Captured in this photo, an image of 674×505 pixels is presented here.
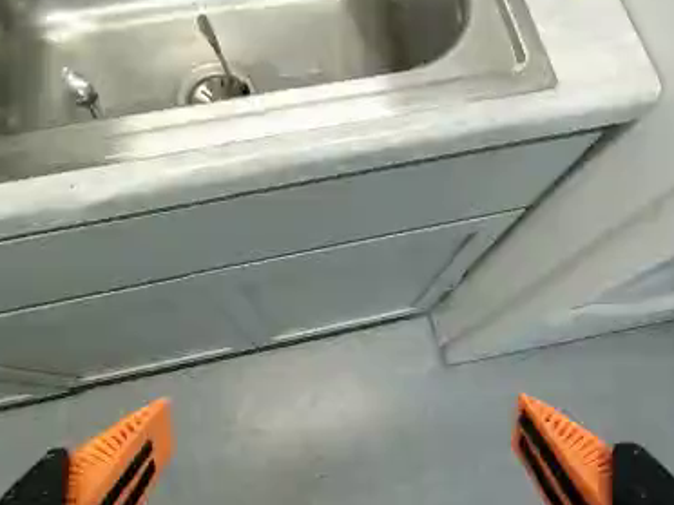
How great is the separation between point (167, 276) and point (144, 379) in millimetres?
672

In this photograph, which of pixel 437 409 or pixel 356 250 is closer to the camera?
pixel 356 250

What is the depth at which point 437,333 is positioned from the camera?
1.14 m

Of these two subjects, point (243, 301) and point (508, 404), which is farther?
point (508, 404)

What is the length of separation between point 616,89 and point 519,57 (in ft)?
0.29

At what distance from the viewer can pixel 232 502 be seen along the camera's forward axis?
966 millimetres

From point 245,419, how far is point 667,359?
1.16 meters

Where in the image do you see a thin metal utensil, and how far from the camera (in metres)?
[209, 35], 0.649 metres

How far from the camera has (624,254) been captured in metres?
0.47

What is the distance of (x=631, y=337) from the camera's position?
1.18 m

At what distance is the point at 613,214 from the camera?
1.525 ft

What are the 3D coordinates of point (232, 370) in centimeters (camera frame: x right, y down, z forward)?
(-26.7, 30.2, 108.1)

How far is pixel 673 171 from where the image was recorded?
39.1cm

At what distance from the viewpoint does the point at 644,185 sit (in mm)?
423

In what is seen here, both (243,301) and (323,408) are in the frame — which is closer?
(243,301)

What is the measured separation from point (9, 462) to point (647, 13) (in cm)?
137.7

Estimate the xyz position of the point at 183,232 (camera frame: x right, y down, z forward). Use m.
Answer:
(-0.149, -0.018, 0.429)

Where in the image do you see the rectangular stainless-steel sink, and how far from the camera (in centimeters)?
(115, 13), 65.2 centimeters

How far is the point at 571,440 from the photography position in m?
0.14
